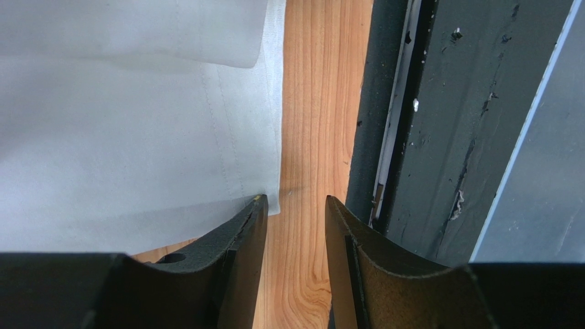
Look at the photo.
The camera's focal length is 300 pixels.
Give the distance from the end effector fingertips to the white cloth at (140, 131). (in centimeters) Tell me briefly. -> 7.6 cm in a straight line.
